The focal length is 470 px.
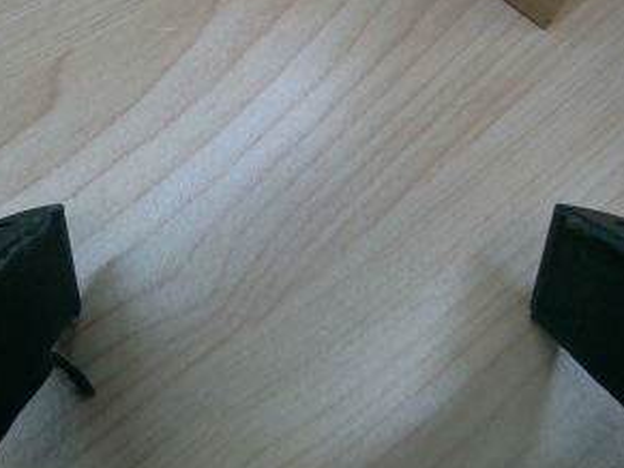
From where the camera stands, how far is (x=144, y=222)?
9.9cm

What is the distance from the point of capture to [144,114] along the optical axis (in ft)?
0.359

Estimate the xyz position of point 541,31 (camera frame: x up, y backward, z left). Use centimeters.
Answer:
(5.4, -13.0, -6.1)

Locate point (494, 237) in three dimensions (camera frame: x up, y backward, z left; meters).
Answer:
(-0.001, -0.105, -0.039)

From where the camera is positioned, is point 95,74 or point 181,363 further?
point 95,74

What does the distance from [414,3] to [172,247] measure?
9.4cm

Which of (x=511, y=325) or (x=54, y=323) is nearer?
(x=54, y=323)

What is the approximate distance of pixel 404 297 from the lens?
0.321 ft

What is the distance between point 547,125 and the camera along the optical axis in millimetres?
118

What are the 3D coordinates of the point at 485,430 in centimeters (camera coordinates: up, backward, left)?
(-3.7, -8.9, -3.2)

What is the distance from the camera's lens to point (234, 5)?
0.125 metres

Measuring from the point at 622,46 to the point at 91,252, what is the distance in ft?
0.471

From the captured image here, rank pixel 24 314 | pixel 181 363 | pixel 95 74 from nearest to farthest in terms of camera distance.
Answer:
pixel 24 314
pixel 181 363
pixel 95 74

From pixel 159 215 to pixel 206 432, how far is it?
4.6 cm

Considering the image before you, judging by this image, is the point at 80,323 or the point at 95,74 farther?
the point at 95,74

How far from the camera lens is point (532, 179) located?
111 mm

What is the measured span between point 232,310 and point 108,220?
34mm

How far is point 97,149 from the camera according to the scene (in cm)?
10.5

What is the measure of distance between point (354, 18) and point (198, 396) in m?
0.103

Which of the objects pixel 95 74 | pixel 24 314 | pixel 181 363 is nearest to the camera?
pixel 24 314

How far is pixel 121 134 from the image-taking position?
0.350 ft

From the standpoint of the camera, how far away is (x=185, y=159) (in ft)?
0.346
